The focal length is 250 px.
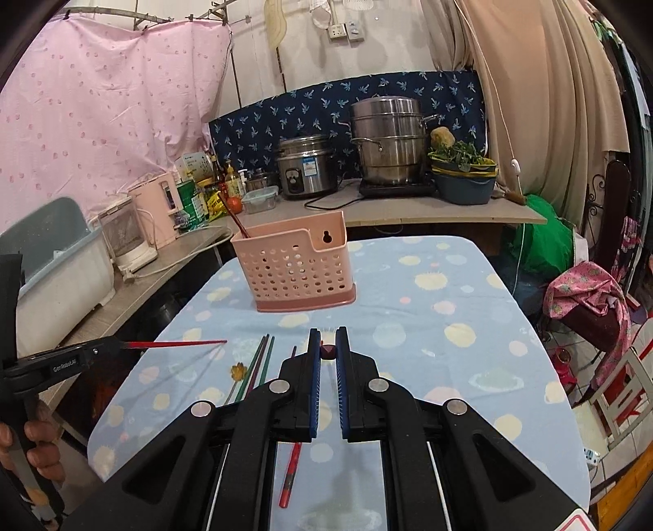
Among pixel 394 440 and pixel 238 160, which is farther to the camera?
pixel 238 160

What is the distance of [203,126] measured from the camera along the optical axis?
1118 mm

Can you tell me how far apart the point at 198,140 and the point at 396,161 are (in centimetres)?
106.8

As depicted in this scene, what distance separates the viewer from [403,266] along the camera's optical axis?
50.6 cm

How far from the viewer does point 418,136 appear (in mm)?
748

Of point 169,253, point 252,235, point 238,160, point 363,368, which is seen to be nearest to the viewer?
point 363,368

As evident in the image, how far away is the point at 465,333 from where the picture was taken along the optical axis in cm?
31.5

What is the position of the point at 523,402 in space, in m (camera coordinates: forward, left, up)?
(0.198, -0.224, -0.147)

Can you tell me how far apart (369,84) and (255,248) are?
1.051 metres

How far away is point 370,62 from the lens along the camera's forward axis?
0.947 m

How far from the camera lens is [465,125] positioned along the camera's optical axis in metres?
0.866

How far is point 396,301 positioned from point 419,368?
144 millimetres

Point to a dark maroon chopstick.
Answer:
(327,351)

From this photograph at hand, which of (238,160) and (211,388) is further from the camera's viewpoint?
(238,160)

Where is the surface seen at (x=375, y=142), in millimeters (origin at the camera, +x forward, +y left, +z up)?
(760, -158, 444)

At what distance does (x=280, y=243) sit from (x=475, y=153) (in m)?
0.671

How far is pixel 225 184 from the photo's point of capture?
3.715 feet

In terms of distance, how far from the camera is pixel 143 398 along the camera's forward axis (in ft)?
0.957
